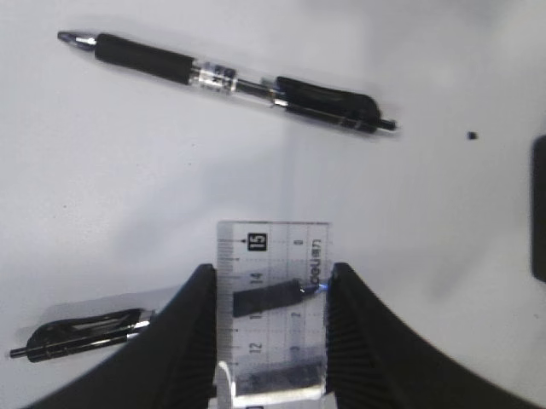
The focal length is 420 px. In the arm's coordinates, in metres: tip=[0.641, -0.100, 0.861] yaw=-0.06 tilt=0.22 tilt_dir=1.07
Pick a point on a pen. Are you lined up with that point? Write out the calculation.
Pen: at (353, 111)
Spot straight below the gripper: (252, 206)
Gap right in the picture ≈ 0.044 m
Gap up in the picture ≈ 0.044 m
Picture right, in the arm's axes = (cos(yaw), sin(yaw)) = (cos(-0.06), sin(-0.06)) = (0.998, -0.060)
Picture up, in the arm's axes = (-sin(yaw), cos(yaw)) = (0.060, 0.998)
Move = gap right · picture right + gap up · picture up = 0.044 · (0.998, -0.060) + 0.044 · (0.060, 0.998) = (0.047, 0.041) m
Target = tip + move = (0.641, -0.100) + (0.047, 0.041) = (0.688, -0.059) m
Distance to move = √(0.047² + 0.041²) = 0.062 m
Lined up (within 0.02 m)? 0.062 ≥ 0.02, so no
